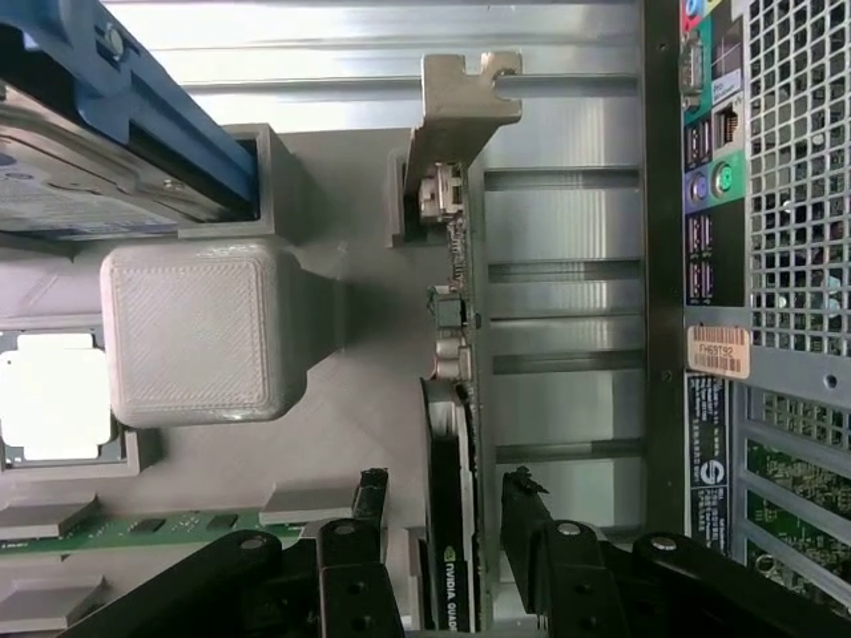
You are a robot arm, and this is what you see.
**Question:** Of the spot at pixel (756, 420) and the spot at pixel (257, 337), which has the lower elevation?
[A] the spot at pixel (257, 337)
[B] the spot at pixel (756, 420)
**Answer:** [B]

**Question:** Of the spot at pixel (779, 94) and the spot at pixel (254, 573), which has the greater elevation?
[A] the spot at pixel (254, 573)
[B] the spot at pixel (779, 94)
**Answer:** [A]

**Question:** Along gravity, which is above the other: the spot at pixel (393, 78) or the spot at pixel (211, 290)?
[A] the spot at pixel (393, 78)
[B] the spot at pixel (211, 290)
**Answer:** [B]

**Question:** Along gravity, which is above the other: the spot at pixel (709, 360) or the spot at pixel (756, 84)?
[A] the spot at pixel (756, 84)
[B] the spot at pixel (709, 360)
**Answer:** [A]

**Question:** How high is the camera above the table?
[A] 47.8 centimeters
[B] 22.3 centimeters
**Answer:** [B]

